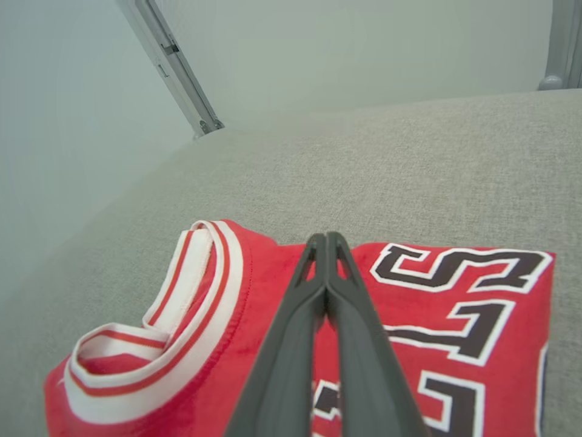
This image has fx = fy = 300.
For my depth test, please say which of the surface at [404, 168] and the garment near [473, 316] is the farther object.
The surface at [404, 168]
